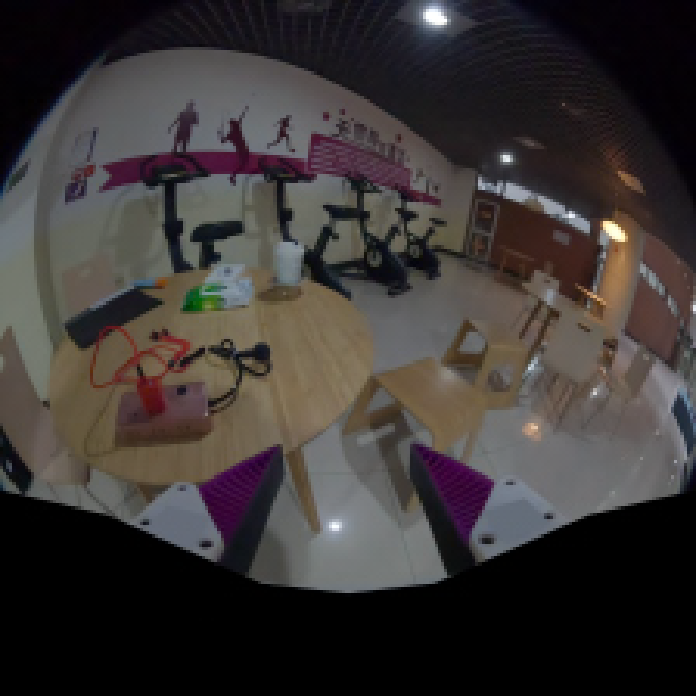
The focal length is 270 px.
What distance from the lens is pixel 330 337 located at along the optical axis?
62.5 cm

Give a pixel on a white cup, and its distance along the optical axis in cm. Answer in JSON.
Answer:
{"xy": [287, 268], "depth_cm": 75.9}

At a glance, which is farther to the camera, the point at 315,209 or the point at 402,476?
the point at 315,209

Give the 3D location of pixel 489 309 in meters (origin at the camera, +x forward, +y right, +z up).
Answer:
(3.600, 2.075, 0.558)

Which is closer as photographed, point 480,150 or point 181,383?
point 181,383

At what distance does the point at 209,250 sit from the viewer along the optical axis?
1244mm

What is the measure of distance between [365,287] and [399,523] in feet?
9.633

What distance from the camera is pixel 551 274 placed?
518.7 cm

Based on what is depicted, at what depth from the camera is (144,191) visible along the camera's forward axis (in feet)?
4.379

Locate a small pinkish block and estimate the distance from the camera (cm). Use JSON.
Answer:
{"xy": [163, 402], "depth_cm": 31.7}

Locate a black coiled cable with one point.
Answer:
(237, 358)

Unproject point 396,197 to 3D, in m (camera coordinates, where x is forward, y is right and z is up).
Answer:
(4.216, 0.840, 2.631)

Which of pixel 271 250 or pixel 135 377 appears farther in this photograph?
pixel 271 250

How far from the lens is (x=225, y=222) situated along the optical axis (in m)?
1.163

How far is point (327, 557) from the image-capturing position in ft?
2.665

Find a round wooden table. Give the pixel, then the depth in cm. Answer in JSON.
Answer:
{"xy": [250, 399], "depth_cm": 42.0}

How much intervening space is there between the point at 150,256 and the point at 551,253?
7610mm

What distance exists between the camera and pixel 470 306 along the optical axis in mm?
3549

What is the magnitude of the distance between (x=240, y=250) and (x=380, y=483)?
2.340 metres

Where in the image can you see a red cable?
(138, 361)

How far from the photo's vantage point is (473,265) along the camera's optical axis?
21.090ft

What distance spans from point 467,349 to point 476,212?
18.527ft
